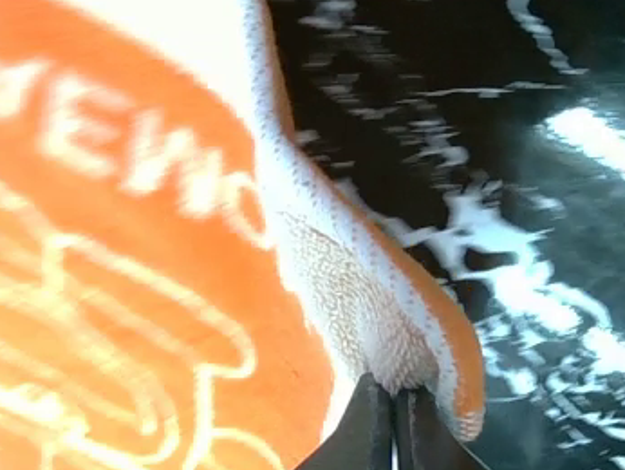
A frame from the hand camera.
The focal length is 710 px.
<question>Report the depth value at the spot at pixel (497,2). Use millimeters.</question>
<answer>158 millimeters</answer>
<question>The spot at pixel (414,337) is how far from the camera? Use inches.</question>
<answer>5.0 inches</answer>
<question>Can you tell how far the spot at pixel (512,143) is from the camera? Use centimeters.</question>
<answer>17.6 centimeters</answer>
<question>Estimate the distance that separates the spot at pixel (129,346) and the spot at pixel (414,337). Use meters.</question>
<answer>0.187 meters</answer>
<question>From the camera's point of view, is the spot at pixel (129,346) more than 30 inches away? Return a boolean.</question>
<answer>false</answer>
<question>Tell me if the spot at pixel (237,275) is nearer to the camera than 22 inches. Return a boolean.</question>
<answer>true</answer>
